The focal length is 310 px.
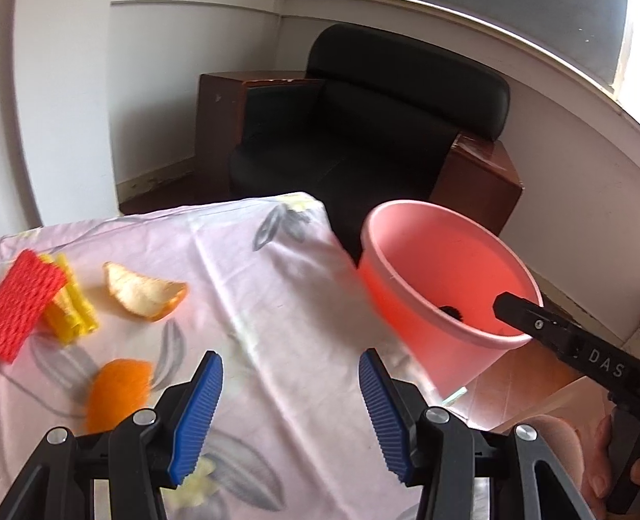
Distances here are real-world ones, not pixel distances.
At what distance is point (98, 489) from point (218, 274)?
0.20m

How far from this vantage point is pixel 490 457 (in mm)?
62

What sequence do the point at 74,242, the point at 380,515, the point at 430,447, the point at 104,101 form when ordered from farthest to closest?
the point at 104,101
the point at 74,242
the point at 380,515
the point at 430,447

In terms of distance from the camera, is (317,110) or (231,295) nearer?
(231,295)

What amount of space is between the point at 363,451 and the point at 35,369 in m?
0.24

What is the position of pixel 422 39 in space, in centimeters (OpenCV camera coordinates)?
(44.0, -90.9, 100.9)

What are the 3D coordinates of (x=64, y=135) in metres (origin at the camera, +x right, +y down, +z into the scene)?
(-0.669, -0.351, 0.582)

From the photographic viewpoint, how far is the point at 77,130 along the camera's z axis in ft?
2.00

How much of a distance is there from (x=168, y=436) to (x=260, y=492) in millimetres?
119

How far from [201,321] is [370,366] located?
0.17 m

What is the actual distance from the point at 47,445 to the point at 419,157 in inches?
44.29

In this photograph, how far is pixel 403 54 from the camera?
97.6cm

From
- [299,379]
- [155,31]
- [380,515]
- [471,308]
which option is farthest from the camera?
[155,31]

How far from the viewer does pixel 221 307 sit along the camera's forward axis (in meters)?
0.24

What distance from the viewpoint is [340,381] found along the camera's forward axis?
215mm

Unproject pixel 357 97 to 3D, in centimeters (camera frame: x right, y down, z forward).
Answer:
(15.0, -60.4, 105.6)

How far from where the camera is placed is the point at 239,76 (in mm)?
779

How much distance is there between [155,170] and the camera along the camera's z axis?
119.4 cm

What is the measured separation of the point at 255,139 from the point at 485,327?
0.79 metres

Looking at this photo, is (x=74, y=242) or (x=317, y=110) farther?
(x=317, y=110)

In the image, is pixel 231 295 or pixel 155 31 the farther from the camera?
pixel 155 31

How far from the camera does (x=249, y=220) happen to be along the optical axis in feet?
1.05

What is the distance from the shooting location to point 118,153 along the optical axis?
99.0cm
